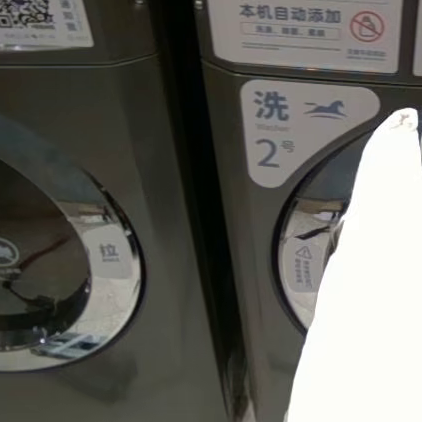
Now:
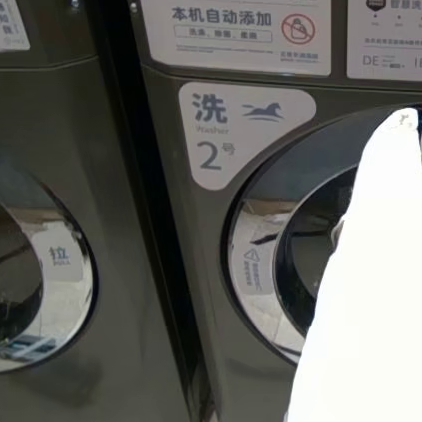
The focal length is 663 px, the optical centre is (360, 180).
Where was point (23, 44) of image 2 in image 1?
[86, 41]
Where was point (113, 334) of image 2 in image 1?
[157, 331]
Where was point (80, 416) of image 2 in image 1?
[118, 412]
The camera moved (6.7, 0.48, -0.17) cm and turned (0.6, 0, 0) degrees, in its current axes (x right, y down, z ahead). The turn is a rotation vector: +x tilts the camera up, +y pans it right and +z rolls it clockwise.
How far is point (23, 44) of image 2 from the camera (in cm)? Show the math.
Match in image 1: (86, 41)
Lens distortion: small
Without the rotation = (86, 41) rotated by (-0.6, 0, 0) degrees = (87, 48)
Disparity in x = 87 − 23 = 64 px
Pixels from centre = 87 − 360 = -273 px
Depth = (focal length × move right − pixels from centre × move ahead) ÷ disparity = (663 × 6.7 − (-273) × (-0.17)) ÷ 64 = (4442.1 − 46.41) ÷ 64 = 4395.69 ÷ 64 = 68.7 cm
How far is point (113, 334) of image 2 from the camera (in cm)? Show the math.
Match in image 1: (157, 331)
Lens distortion: small
Without the rotation = (157, 331) rotated by (-0.6, 0, 0) degrees = (157, 338)
Disparity in x = 157 − 113 = 44 px
Pixels from centre = 157 − 360 = -203 px
Depth = (focal length × move right − pixels from centre × move ahead) ÷ disparity = (663 × 6.7 − (-203) × (-0.17)) ÷ 44 = (4442.1 − 34.51) ÷ 44 = 4407.59 ÷ 44 = 100.2 cm
